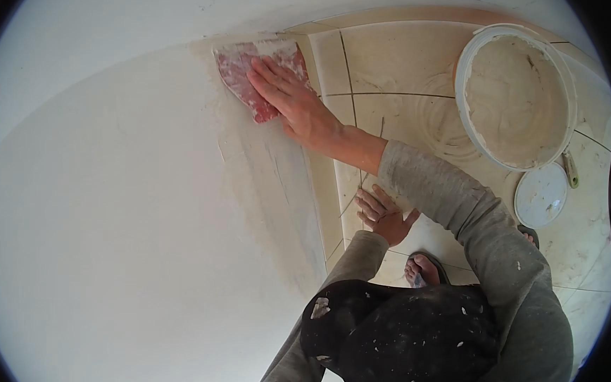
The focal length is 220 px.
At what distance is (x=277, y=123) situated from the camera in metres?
0.34

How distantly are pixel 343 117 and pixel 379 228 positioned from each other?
0.26m

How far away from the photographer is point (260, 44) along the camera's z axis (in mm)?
274

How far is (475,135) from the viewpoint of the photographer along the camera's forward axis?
172mm

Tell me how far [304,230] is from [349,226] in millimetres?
174

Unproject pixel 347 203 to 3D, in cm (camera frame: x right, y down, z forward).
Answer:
(10.8, 3.1, 54.7)

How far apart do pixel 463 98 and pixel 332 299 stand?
0.879ft

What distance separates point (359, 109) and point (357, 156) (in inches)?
6.46

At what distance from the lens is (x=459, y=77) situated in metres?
0.16

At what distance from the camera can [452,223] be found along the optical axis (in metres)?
0.24

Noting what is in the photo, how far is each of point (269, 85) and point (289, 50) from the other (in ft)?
0.36

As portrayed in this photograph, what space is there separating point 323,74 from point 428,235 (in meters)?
0.44

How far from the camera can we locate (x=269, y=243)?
375mm

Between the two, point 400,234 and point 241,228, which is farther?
point 400,234

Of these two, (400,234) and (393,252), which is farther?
(393,252)

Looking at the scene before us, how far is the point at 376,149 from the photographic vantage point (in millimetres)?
281

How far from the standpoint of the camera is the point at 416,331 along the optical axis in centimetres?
12.1

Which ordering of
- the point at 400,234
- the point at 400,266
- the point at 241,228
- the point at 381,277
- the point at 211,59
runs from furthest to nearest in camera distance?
the point at 381,277 > the point at 400,266 > the point at 400,234 > the point at 241,228 > the point at 211,59

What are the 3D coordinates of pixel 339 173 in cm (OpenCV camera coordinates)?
(8.2, -4.2, 52.2)

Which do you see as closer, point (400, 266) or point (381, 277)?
point (400, 266)

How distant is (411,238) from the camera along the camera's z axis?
19.28 inches

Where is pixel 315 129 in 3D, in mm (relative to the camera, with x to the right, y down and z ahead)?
(15, -85, 291)

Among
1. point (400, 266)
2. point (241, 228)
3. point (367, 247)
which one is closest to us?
point (241, 228)
